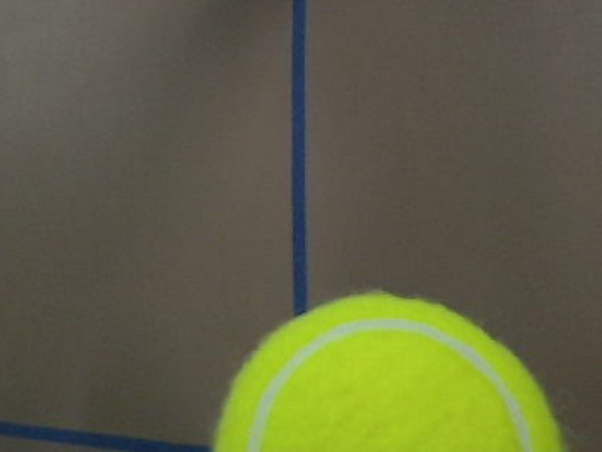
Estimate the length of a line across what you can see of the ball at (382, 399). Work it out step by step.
Real span ≈ 5.9 cm
Opposite edges: (227, 399), (545, 399)
Span in the image = 545 − 227 = 318 px
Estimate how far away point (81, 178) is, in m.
0.52
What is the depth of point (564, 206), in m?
0.40
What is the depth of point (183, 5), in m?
0.52
